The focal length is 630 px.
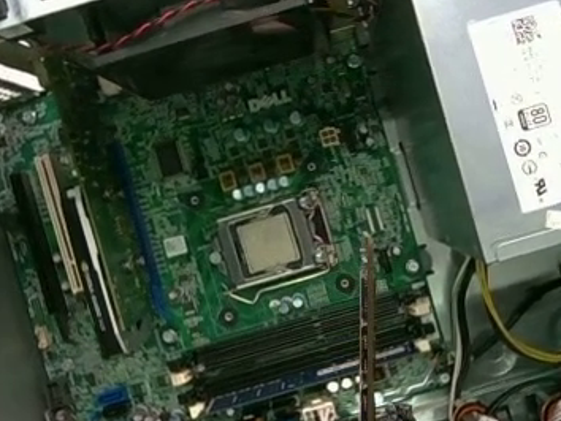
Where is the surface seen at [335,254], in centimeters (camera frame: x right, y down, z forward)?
(3.4, 2.7, 38.4)

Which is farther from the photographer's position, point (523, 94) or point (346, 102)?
point (346, 102)

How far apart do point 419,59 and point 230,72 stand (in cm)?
11.0

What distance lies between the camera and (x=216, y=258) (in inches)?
15.39

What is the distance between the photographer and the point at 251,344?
0.388 m

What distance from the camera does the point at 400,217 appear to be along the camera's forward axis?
385 millimetres

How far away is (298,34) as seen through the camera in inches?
11.99

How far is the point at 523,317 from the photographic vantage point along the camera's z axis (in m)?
0.390

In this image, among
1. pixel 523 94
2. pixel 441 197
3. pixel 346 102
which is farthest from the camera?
pixel 346 102

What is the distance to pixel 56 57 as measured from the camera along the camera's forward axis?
1.102 ft

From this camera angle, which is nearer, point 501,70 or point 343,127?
point 501,70

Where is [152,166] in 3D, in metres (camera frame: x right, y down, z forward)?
(-0.078, -0.027, 0.395)

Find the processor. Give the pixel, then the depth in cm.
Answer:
(271,246), 38.5 cm

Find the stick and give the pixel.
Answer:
[368,336]

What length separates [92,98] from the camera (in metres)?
0.377

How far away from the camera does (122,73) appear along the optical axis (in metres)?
0.272

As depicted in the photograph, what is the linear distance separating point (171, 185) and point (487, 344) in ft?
0.726

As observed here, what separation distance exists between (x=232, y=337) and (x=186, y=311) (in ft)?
0.108

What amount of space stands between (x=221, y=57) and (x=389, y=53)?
9.2 centimetres
